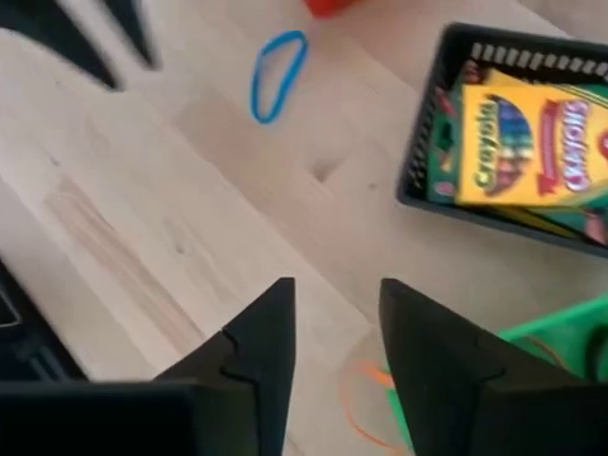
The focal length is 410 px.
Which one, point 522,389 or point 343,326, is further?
point 343,326

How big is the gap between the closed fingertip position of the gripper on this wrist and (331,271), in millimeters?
181

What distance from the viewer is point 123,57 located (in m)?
0.353

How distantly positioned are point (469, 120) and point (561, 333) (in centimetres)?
14.3

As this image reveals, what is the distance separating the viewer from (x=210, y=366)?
61 mm

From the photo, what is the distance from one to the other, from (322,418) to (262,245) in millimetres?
127

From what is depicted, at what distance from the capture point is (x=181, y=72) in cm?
33.8

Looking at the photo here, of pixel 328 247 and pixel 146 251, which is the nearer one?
pixel 328 247

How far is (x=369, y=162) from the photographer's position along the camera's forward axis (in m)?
0.294

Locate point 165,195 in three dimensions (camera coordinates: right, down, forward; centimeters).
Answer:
(-11.0, -2.6, 32.6)

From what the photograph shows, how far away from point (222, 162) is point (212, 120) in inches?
1.42

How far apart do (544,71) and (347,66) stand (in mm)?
131

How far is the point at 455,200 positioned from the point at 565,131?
69 millimetres

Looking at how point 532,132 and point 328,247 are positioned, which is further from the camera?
point 328,247

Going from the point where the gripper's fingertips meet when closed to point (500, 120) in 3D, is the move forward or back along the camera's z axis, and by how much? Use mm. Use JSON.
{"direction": "forward", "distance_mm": 124}

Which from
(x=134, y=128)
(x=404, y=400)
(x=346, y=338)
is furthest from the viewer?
(x=134, y=128)

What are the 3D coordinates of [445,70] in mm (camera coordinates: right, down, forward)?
(85, -94, 245)

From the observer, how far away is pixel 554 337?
0.252 meters

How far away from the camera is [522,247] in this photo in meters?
0.265

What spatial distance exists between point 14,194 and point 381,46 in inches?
13.17

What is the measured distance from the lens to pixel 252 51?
0.326 m

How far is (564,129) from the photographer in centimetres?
22.5

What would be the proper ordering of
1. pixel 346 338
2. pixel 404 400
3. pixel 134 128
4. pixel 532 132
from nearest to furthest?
pixel 404 400 → pixel 532 132 → pixel 346 338 → pixel 134 128

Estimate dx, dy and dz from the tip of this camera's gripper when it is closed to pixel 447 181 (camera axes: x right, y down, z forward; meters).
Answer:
(0.076, -0.046, 0.137)

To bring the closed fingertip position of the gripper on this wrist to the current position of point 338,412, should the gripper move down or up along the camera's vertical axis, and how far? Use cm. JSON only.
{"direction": "down", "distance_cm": 10.6}

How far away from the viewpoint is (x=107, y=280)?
0.328 m

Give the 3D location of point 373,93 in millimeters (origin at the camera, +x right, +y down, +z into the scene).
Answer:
(50, -99, 300)
